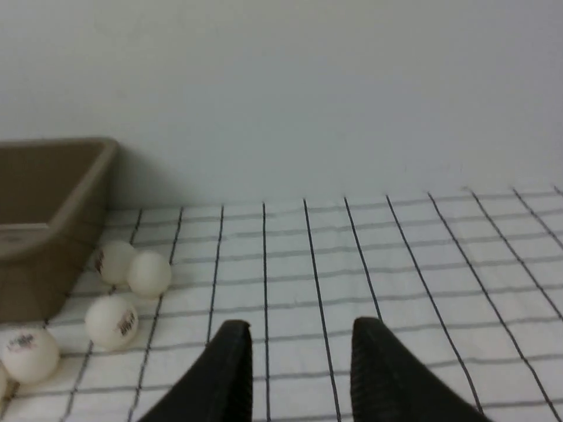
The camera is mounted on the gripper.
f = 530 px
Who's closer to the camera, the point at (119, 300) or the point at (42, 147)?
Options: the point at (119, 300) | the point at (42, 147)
the point at (119, 300)
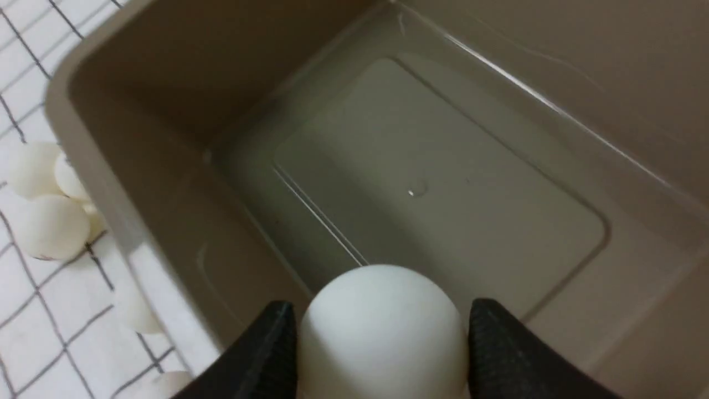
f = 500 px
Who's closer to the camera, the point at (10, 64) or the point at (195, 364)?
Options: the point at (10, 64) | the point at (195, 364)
the point at (195, 364)
